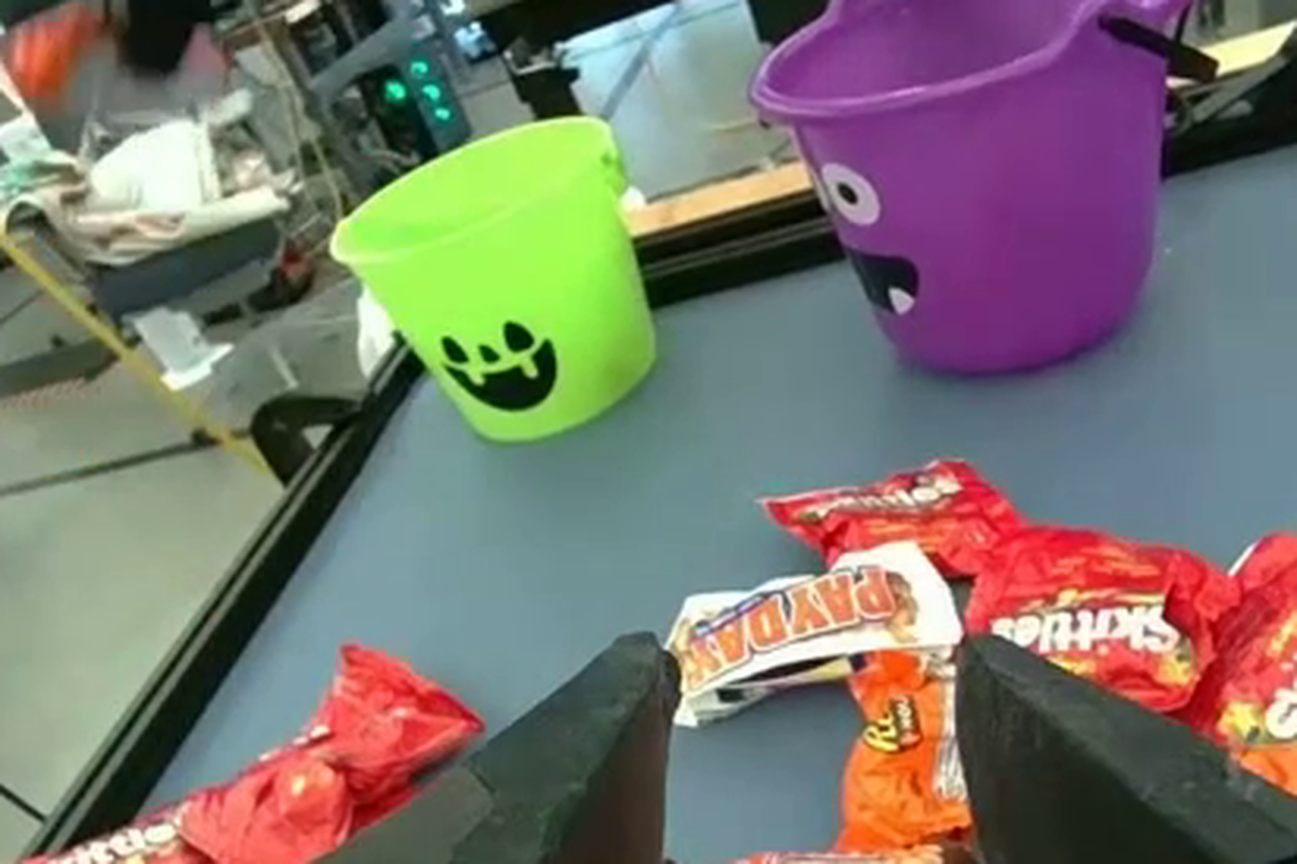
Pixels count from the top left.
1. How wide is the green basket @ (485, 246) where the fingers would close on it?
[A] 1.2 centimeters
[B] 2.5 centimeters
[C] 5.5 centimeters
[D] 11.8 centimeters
D
